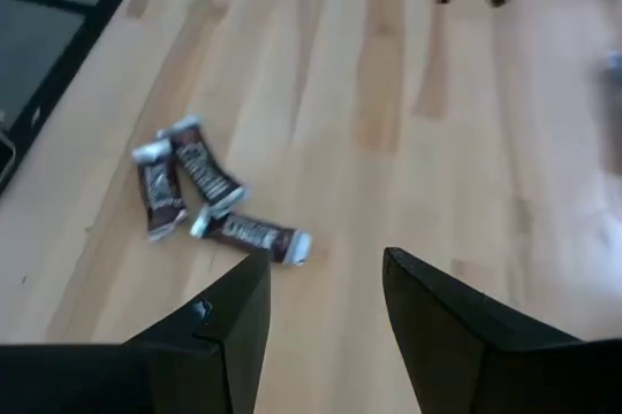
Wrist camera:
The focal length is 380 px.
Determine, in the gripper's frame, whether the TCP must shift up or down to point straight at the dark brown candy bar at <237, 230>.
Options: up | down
down
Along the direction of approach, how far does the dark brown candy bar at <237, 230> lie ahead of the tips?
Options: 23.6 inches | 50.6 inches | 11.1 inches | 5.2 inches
5.2 inches
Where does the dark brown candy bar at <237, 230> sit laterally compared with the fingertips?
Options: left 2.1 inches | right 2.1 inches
left 2.1 inches
